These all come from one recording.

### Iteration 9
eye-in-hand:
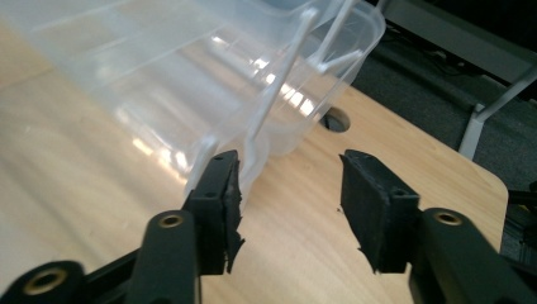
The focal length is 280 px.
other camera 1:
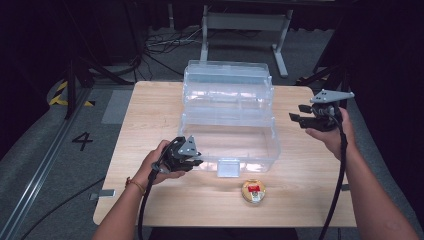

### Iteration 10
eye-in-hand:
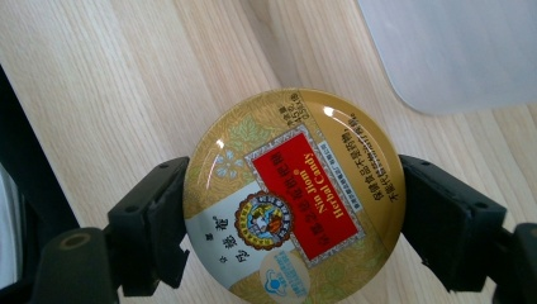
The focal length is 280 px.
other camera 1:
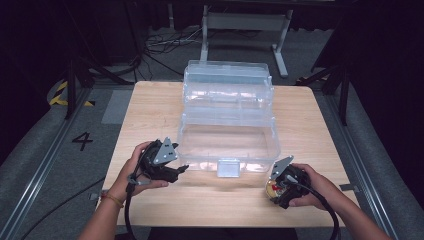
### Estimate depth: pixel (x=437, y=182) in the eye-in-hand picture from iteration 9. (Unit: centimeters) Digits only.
36.2

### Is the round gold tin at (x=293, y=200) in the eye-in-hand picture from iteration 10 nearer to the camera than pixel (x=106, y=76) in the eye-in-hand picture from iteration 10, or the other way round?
round gold tin at (x=293, y=200) in the eye-in-hand picture from iteration 10

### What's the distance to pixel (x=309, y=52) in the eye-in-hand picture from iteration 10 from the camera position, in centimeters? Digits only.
13.7

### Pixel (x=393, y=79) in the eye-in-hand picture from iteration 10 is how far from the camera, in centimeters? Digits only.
14.1

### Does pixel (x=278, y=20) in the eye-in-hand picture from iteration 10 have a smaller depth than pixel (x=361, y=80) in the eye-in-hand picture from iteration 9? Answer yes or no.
yes

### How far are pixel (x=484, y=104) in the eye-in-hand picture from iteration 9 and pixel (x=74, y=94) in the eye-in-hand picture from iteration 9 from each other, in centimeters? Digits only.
197.4

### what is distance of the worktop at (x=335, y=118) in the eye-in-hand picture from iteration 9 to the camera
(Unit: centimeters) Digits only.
39.6

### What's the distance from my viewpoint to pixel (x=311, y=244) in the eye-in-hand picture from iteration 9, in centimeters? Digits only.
28.4

